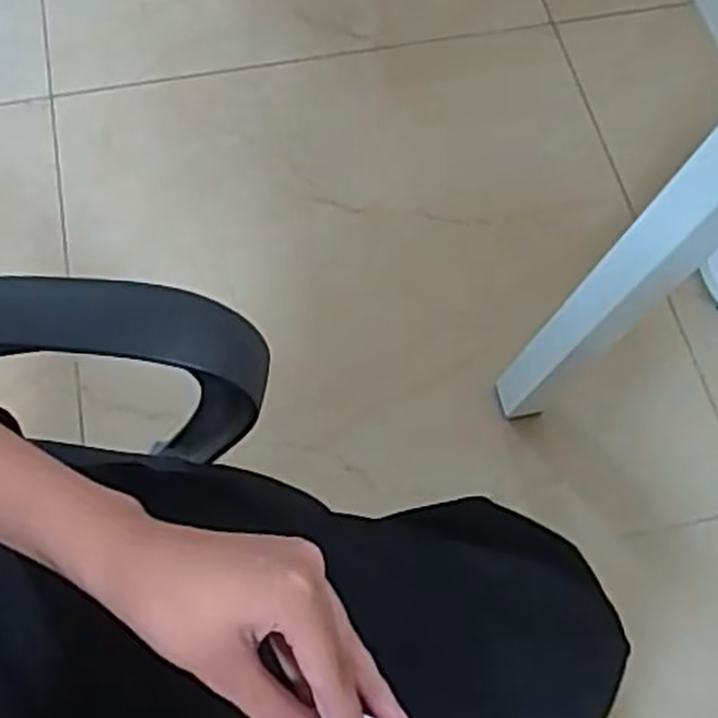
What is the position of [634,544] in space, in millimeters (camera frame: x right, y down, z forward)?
(328, 217, 1064)

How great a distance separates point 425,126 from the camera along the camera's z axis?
1.265m

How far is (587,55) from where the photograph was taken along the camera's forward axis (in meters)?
1.309

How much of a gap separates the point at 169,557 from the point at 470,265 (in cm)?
83.7

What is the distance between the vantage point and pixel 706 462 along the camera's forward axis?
1107mm

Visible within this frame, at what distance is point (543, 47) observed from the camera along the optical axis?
1330 mm

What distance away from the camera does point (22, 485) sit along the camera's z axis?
0.397m

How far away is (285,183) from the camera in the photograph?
1.222 metres

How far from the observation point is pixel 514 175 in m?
1.221

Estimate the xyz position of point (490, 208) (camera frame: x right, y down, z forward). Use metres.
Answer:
(0.181, -0.214, 1.200)

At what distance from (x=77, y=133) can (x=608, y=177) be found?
75.6 centimetres

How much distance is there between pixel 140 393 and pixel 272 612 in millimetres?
730

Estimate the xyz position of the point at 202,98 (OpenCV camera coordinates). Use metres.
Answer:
(-0.235, -0.395, 1.274)

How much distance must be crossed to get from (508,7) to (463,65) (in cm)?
14.5

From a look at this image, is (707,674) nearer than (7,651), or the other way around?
(7,651)

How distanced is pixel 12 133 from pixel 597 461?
0.925m

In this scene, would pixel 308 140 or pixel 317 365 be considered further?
pixel 308 140

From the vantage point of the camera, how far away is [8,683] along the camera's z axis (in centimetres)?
44.3

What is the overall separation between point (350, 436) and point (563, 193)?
44.5 centimetres

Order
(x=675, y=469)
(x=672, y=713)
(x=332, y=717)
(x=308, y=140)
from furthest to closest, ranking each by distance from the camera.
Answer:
(x=308, y=140)
(x=675, y=469)
(x=672, y=713)
(x=332, y=717)

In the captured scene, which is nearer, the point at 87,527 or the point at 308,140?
the point at 87,527

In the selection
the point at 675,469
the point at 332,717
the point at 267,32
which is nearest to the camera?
the point at 332,717

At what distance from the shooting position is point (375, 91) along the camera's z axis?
1.290 m
